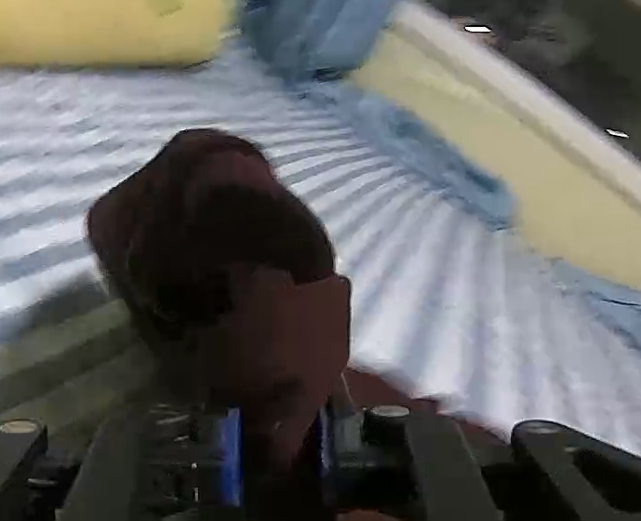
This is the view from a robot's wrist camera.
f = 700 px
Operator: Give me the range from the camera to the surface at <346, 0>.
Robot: Somewhere near 1.34 metres.
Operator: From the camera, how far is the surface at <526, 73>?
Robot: 1.61 metres.
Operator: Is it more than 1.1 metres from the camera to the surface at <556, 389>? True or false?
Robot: False.
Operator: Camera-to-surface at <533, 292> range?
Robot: About 1.11 metres.
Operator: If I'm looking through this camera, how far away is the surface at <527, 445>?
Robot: The camera is 0.09 metres from the surface at <527, 445>.
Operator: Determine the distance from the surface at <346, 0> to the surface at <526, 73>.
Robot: roughly 0.53 metres
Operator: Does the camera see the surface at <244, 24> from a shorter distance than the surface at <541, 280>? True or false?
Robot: False.
